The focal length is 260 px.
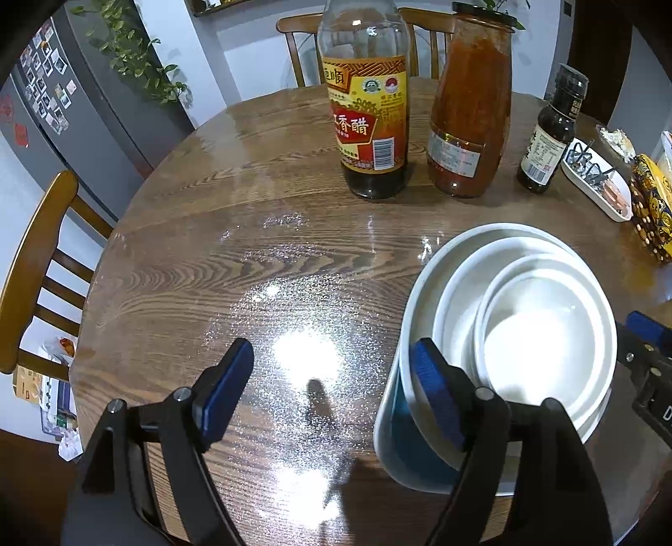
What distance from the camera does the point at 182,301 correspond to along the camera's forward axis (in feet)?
0.725

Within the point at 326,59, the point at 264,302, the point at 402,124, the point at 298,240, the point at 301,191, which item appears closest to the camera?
the point at 326,59

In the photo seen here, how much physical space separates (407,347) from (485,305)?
0.137 feet

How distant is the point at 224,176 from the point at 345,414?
31.2 cm

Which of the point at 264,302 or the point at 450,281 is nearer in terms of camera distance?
the point at 450,281

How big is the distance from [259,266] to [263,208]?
7.2cm

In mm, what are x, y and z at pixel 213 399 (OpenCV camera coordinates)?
(-39, 39, 68)

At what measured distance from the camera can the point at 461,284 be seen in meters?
0.116

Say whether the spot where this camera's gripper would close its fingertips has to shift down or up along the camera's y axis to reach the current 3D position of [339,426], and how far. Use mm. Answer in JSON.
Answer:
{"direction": "down", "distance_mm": 71}

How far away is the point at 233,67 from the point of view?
3.014 feet

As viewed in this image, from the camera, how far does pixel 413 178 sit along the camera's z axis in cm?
25.3

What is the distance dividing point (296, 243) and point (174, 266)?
0.145 metres

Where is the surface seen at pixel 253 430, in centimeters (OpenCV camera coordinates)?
(-6.3, 11.7, 16.0)

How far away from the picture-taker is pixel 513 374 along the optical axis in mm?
108

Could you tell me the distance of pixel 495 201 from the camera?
0.746 ft

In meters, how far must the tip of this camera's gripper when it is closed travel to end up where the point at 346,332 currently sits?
0.059

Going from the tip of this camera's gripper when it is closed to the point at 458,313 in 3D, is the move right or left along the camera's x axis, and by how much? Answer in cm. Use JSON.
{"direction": "right", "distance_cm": 6.0}

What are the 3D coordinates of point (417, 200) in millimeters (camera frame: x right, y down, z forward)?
(79, -73, 239)

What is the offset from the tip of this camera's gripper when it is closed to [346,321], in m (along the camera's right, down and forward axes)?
(0.007, 0.001, 0.062)

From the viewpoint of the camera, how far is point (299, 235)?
0.236m

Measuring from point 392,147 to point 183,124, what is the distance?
1.379m

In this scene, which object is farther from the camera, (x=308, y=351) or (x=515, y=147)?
(x=515, y=147)

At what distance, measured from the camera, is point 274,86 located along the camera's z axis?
1.045 meters

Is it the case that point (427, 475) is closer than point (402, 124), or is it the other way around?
point (427, 475)

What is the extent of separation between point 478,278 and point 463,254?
17mm

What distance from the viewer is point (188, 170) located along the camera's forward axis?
0.334m

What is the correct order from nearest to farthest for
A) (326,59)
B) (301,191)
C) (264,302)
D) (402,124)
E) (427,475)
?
(427,475) < (326,59) < (402,124) < (264,302) < (301,191)
